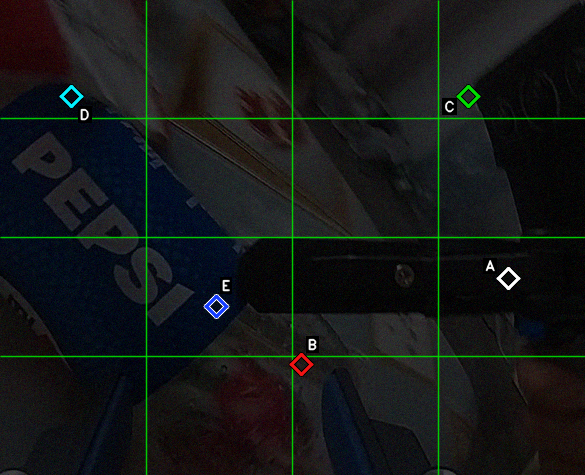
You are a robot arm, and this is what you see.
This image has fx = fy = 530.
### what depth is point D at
About 0.120 m.

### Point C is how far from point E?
About 1.756 m.

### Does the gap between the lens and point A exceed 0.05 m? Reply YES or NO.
YES.

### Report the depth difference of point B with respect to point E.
About 0.104 m.

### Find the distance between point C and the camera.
About 1.691 m.

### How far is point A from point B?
About 0.128 m.

